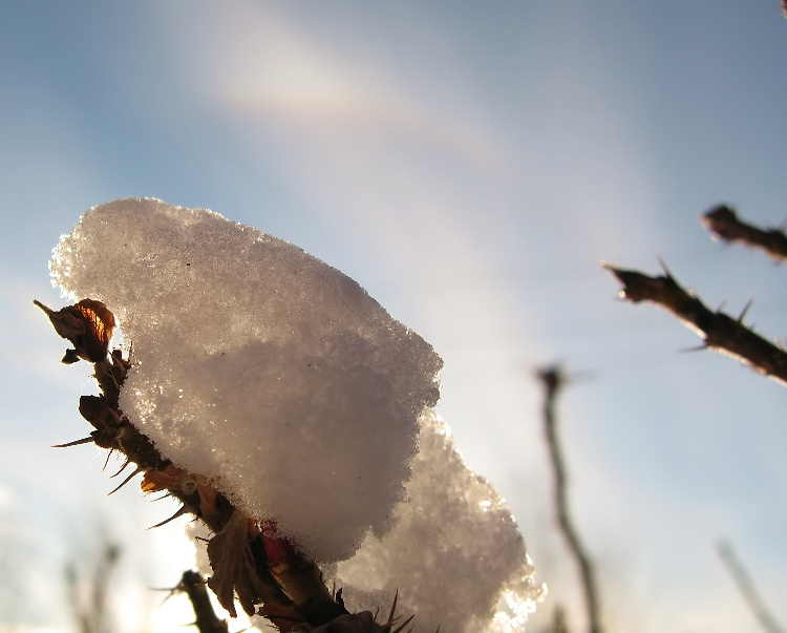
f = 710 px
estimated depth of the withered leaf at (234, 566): 12 cm
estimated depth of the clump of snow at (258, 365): 14 cm
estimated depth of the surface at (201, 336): 14 cm
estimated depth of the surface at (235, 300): 15 cm
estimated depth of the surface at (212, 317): 14 cm
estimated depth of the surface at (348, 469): 14 cm
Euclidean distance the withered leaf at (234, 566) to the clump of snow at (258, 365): 4 cm
